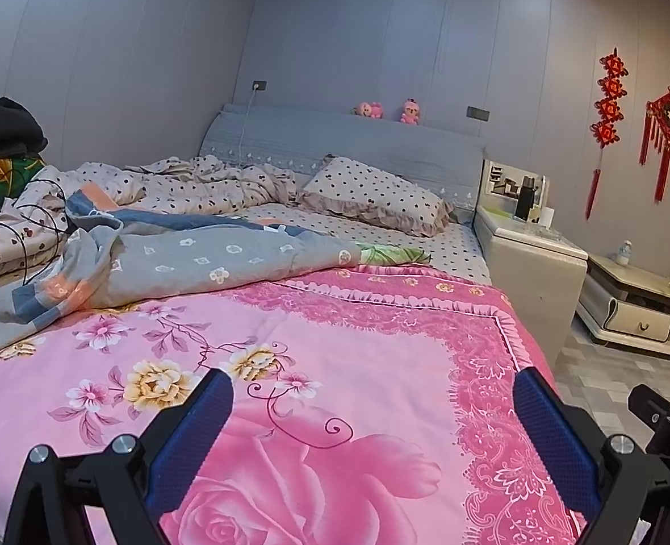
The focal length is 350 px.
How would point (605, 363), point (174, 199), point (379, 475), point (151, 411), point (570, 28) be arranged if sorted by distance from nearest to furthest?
point (379, 475) < point (151, 411) < point (174, 199) < point (605, 363) < point (570, 28)

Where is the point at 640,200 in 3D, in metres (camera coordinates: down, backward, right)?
(-0.569, -1.886, 2.343)

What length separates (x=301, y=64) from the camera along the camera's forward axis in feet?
7.902

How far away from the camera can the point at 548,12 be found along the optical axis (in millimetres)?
1706

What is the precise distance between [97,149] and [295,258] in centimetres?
156.5

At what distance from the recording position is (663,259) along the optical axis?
1919 millimetres

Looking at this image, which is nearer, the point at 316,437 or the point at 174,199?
the point at 316,437

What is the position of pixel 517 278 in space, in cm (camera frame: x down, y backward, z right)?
(2.6, -128.8, 74.2)

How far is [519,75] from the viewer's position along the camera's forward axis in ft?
6.438

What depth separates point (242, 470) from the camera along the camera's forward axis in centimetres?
30.6

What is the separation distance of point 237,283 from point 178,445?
704mm

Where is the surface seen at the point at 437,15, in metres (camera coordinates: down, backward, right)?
(-1.916, -1.997, 0.700)

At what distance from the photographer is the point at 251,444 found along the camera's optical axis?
1.137 feet

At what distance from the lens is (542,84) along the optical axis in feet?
6.311

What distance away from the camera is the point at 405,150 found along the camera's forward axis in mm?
2117

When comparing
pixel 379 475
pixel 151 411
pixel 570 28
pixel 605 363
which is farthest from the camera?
pixel 570 28

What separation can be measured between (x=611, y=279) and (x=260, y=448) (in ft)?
7.301

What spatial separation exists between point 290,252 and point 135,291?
40.1cm

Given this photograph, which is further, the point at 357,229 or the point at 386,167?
the point at 386,167

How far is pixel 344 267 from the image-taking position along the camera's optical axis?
0.965 meters

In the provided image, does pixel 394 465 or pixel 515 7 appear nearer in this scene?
pixel 394 465

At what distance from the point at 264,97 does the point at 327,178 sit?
1.256 meters

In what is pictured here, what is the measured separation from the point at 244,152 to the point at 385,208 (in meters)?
1.197
